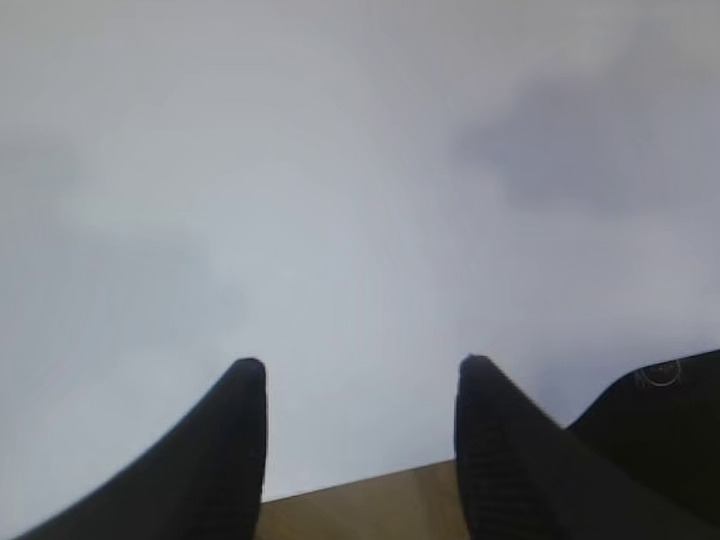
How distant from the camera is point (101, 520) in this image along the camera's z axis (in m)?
0.07

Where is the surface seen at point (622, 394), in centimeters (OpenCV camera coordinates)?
(13.7, 6.5, 33.4)

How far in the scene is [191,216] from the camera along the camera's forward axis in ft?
1.19

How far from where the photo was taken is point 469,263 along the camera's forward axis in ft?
1.13

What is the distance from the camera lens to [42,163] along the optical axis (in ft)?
1.22

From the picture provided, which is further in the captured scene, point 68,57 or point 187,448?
point 68,57

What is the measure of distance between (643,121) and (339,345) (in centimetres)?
20.5

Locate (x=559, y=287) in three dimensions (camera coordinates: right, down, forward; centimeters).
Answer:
(10.7, 0.9, 33.8)

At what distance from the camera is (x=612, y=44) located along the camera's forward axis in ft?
1.11

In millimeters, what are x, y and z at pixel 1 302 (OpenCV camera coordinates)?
(-214, 19, 371)

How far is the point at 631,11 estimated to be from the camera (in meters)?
0.34

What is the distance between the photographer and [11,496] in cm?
36.7

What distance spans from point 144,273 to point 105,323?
0.04 m

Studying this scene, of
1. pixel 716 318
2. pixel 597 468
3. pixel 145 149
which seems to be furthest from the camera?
pixel 145 149

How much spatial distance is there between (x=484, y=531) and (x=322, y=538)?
26.8 cm

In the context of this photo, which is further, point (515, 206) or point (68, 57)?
point (68, 57)

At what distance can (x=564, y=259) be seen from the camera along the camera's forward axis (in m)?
0.34

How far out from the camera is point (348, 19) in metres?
0.35

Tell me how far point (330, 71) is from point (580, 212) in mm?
161

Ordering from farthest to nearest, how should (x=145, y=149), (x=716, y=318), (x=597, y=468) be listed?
(x=145, y=149) > (x=716, y=318) > (x=597, y=468)

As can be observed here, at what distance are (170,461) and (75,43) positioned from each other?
36.4 cm

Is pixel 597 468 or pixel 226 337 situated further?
pixel 226 337

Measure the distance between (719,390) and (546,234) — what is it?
117 millimetres
